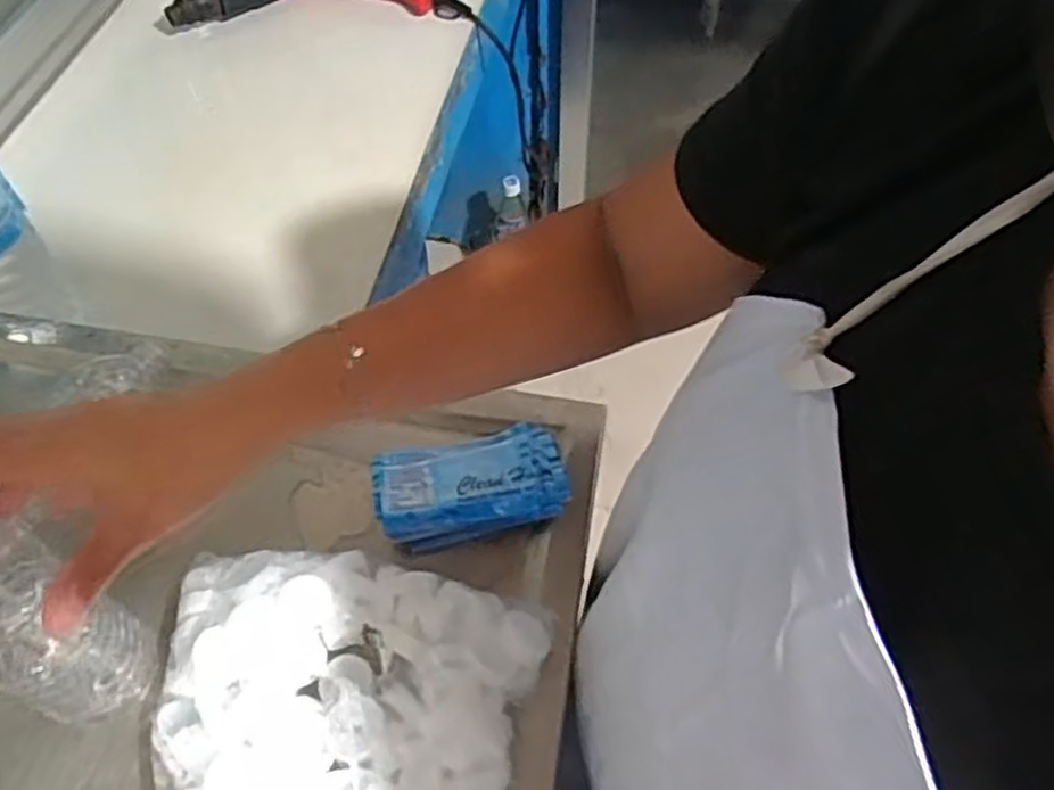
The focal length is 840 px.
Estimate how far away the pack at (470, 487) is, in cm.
54.4
